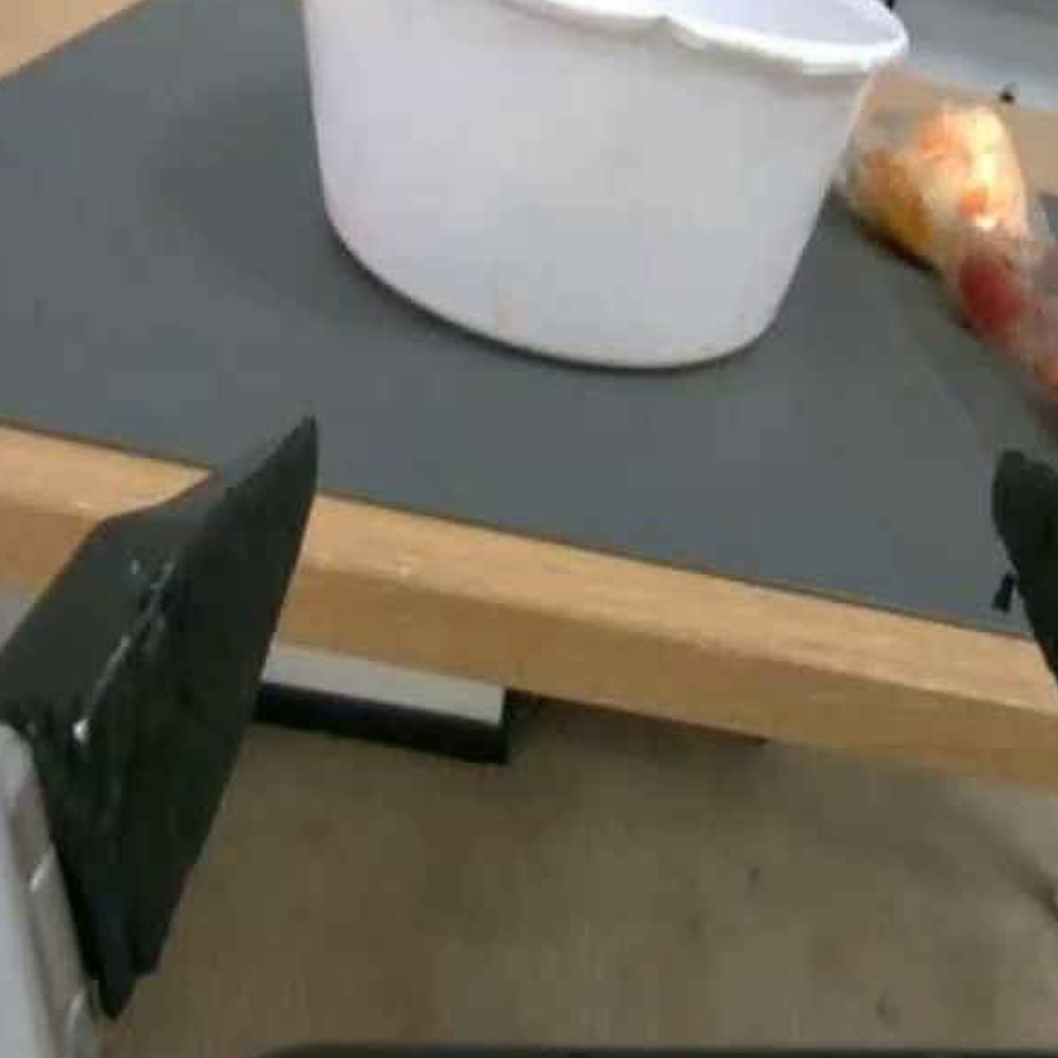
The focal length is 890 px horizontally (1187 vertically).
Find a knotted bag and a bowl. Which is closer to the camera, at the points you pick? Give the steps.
Knotted bag: pixel (948, 174), depth ≈ 42.8 cm
Bowl: pixel (586, 129), depth ≈ 26.0 cm
Compare the depths: 26.0 < 42.8
Closer to the camera: bowl
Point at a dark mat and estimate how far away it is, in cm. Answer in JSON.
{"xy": [78, 276], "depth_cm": 28.6}
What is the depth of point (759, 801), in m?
1.29
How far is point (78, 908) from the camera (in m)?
0.08
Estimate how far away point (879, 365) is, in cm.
35.8
